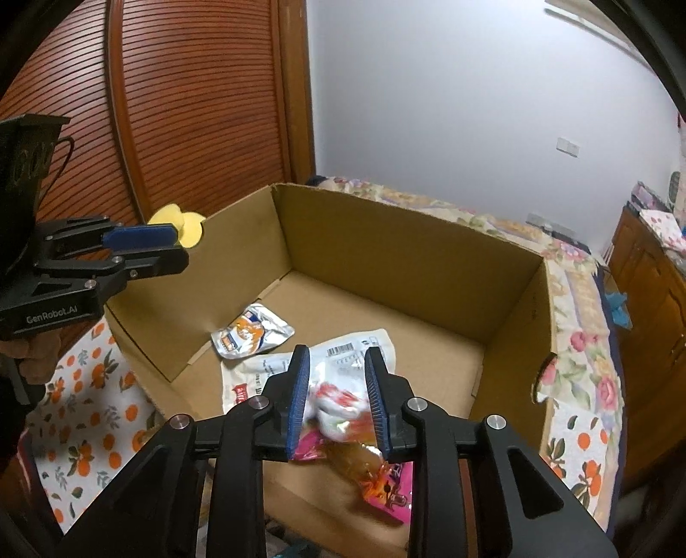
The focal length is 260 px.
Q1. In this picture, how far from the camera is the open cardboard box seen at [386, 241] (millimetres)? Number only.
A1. 256

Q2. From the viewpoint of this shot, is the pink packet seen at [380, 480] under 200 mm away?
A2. yes

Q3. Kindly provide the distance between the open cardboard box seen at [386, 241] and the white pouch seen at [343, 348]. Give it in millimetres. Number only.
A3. 112

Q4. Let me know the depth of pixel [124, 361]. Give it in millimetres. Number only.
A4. 245

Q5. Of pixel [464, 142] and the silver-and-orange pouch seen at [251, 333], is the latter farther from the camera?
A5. no

